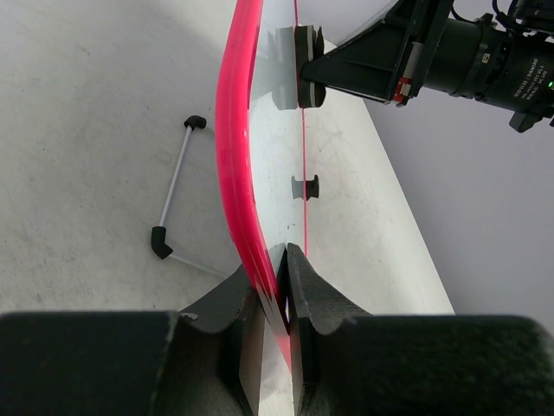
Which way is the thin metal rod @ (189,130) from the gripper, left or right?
Left
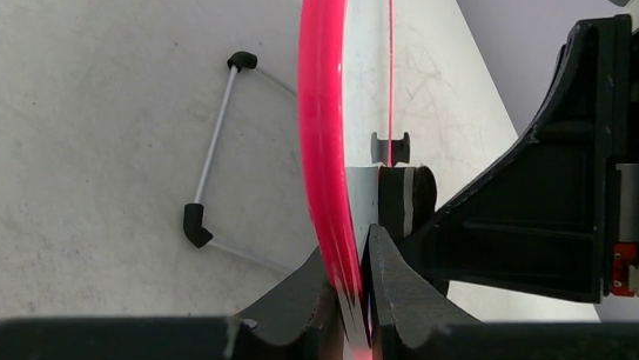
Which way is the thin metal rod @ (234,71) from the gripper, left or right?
Left
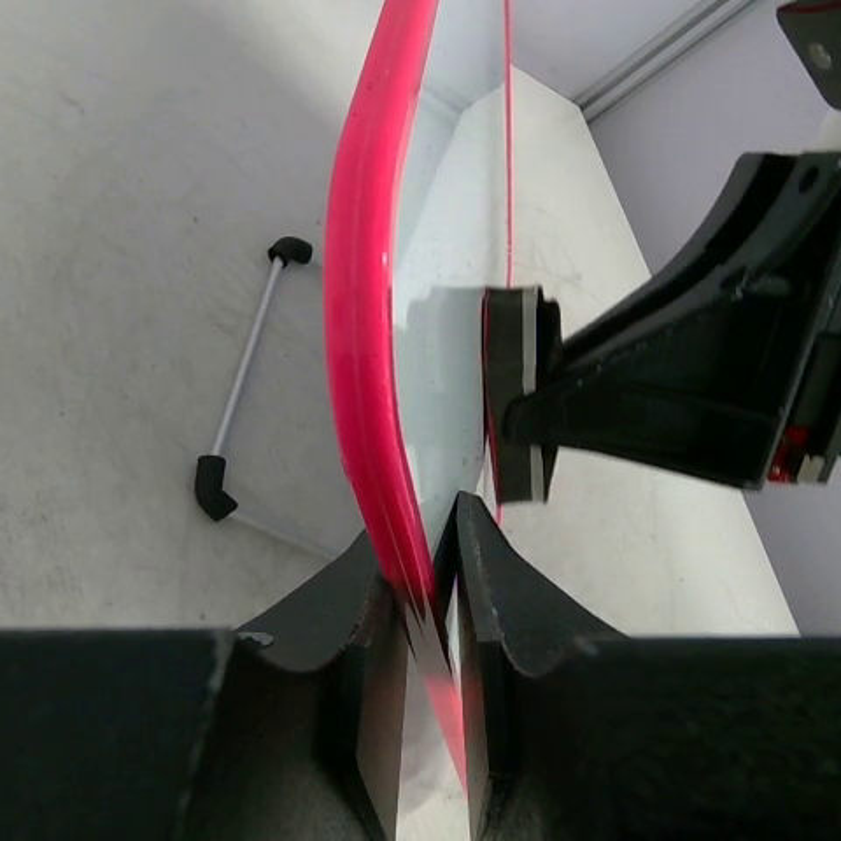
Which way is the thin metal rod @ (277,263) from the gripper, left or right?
Left
